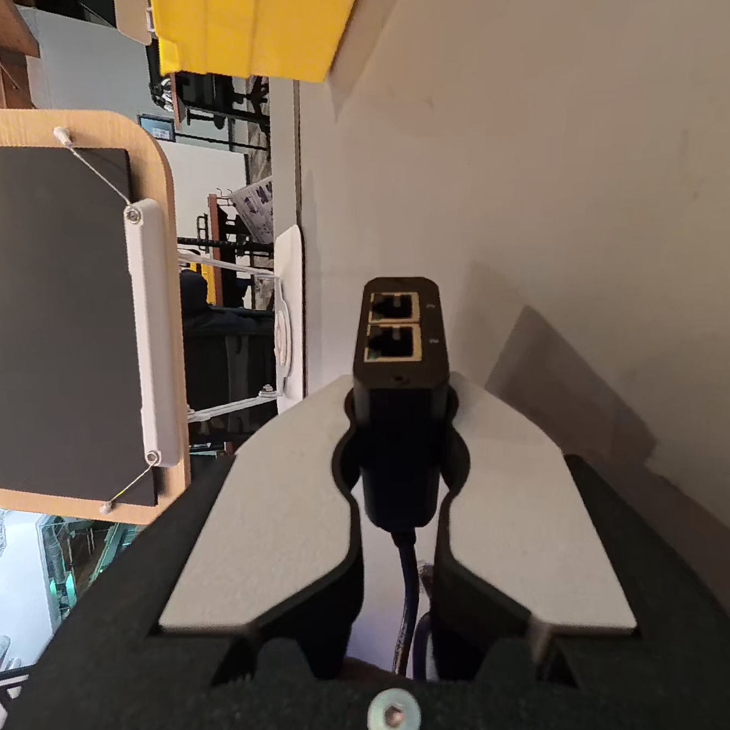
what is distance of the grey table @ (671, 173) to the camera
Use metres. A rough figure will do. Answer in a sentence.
The camera sees the grey table @ (671, 173) at a depth of 0.09 m.

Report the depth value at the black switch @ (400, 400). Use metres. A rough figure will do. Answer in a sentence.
Along the camera's viewing axis, the black switch @ (400, 400) is 0.09 m out.

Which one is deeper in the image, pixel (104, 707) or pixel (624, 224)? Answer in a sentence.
As for pixel (624, 224) and pixel (104, 707), the farther away is pixel (624, 224).

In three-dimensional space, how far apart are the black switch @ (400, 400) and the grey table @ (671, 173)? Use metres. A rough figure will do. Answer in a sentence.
The segment joining the black switch @ (400, 400) and the grey table @ (671, 173) has a length of 0.07 m.

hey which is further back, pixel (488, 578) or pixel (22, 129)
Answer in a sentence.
Measured from the camera, the farther of pixel (488, 578) and pixel (22, 129) is pixel (22, 129).

